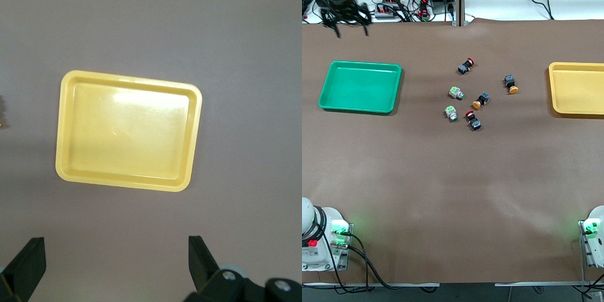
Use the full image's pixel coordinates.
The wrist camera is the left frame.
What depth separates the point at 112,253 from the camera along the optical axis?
0.647 m

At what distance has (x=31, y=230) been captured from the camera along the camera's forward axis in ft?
2.029

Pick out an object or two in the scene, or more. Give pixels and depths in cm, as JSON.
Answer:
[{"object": "shallow yellow plastic tray", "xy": [122, 183], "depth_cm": 60.0}]

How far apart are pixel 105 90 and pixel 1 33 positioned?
0.277 metres

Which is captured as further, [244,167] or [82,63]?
[244,167]

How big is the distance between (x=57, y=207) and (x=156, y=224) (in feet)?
0.863

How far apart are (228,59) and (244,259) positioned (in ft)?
1.735

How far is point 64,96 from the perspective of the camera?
55.4cm

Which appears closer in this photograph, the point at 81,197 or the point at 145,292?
the point at 81,197

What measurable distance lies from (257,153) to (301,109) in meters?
0.155

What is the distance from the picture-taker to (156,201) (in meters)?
0.638

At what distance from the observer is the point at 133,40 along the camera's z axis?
57.8 cm

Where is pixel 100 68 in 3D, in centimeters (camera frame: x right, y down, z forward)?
(-12.1, -20.0, 58.0)

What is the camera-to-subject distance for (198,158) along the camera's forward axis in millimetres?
632

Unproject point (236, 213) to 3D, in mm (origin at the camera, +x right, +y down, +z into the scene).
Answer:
(225, 165, 661)

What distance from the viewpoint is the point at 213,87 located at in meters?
0.610

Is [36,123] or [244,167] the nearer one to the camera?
[36,123]

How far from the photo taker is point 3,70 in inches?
22.03
